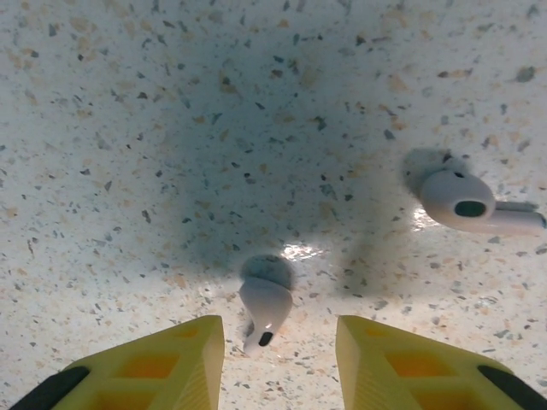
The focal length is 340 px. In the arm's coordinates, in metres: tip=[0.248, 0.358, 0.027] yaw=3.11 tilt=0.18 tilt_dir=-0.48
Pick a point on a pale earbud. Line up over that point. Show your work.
Pale earbud: pixel (265, 307)
Going straight down, the gripper lands at: (282, 320)
Error right in the image ~ -0.005 m
Error up in the image ~ 0.004 m
Image right, in the arm's axes = (cos(yaw), sin(yaw)) = (cos(3.11), sin(3.11)) = (-1.000, 0.032)
Image up, in the arm's axes = (-sin(yaw), cos(yaw)) = (-0.032, -1.000)
Move = error right * image right + error up * image up = -0.005 * (-1.000, 0.032) + 0.004 * (-0.032, -1.000) = (0.005, -0.004) m
Goal = tip + move = (0.248, 0.358) + (0.005, -0.004) = (0.253, 0.354) m
Distance to move = sqrt(0.005**2 + (-0.004)**2) = 0.006 m
Lined up before the move (within 0.02 m)? 0.006 < 0.02, so yes
